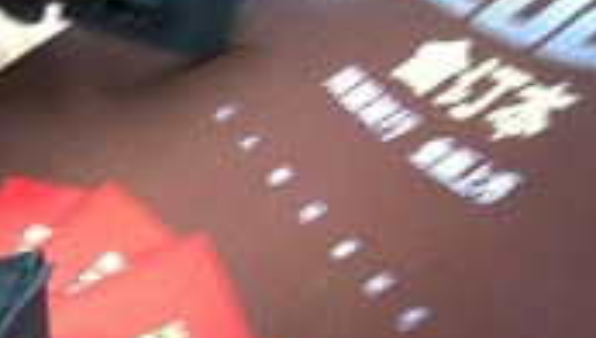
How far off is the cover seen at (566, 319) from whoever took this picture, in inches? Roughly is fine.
Close to 4 inches.
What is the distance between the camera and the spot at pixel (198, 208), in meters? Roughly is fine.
Its depth is about 0.15 meters.
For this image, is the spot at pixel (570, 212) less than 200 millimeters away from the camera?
yes
